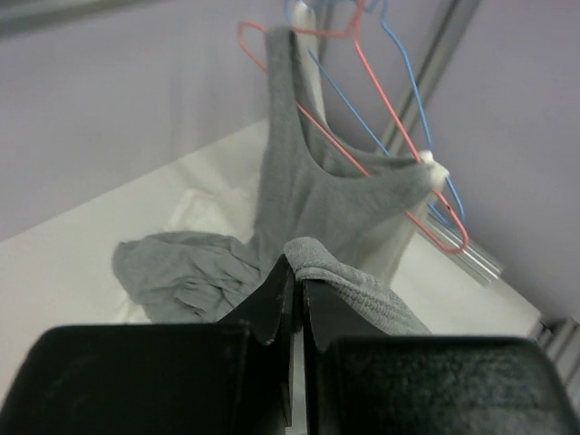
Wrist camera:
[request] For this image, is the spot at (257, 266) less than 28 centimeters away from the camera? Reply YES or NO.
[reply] NO
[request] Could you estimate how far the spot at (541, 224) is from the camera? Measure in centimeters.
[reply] 58.1 centimeters from the camera.
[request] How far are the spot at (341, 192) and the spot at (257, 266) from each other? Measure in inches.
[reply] About 8.9 inches.
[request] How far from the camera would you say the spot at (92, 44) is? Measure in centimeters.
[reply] The spot at (92, 44) sits about 48.6 centimeters away.
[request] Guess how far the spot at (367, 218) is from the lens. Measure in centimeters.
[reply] I'd say 41.8 centimeters.
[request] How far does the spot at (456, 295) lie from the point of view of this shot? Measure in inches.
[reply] 25.8 inches.
